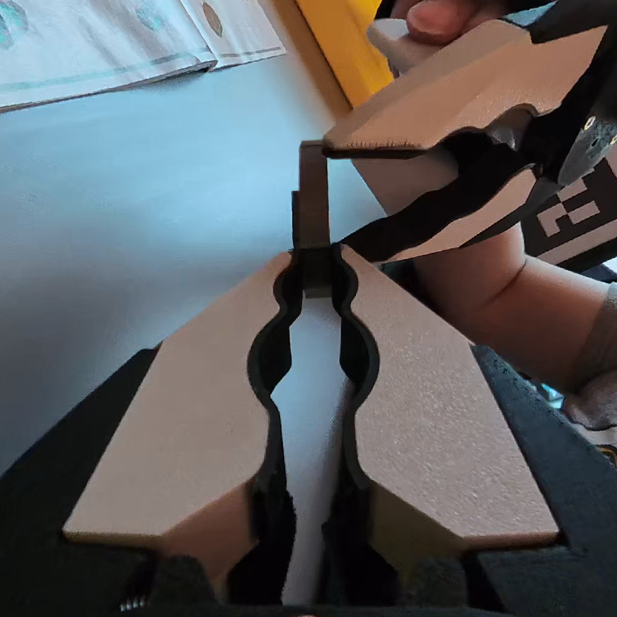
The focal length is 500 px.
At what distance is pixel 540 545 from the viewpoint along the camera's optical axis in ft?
0.208

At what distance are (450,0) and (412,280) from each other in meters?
0.315

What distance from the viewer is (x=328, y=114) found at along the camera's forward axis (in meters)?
0.510

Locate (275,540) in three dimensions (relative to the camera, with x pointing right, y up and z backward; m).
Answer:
(-0.011, -0.083, -0.182)

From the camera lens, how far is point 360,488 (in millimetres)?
71

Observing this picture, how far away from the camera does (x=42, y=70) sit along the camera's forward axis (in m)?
0.176

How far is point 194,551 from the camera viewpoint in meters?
0.067

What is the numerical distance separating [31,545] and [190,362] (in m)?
0.037

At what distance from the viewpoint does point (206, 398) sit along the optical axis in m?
0.085

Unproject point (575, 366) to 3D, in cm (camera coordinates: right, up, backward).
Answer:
(23.7, -5.1, -44.0)

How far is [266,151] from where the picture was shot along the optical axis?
32.6 centimetres

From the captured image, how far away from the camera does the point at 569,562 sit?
0.061m

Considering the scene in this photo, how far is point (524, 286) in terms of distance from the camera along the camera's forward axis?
0.461m

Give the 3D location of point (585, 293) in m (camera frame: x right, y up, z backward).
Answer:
(0.249, 0.014, -0.445)
